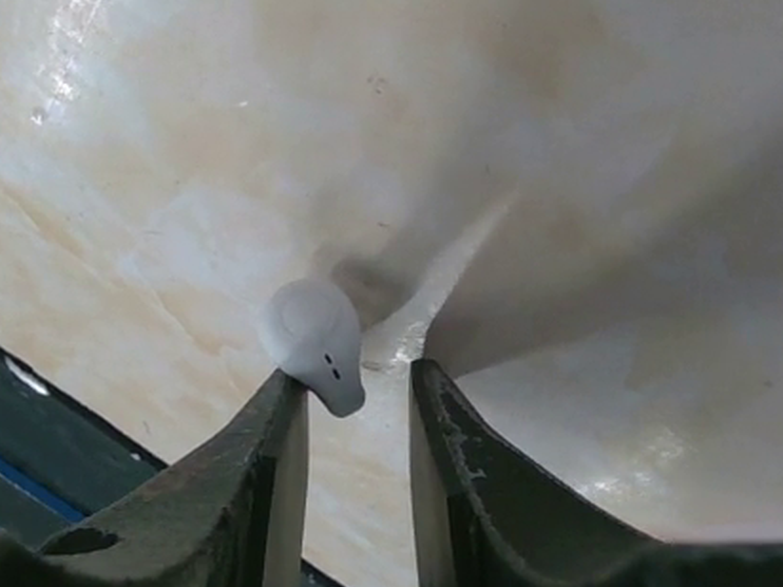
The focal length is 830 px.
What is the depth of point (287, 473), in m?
0.103
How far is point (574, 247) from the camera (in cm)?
11.9
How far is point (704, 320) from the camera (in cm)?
11.8
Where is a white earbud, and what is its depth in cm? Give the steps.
Location: (306, 320)
Edges: (275, 294), (360, 379)
Size in the image = √((360 − 275)² + (379 − 294)²) = 120 px
Physical size ≈ 2.0 cm
Distance = focal length × physical size / size in the image = 830 × 2.0 / 120 = 13.8 cm
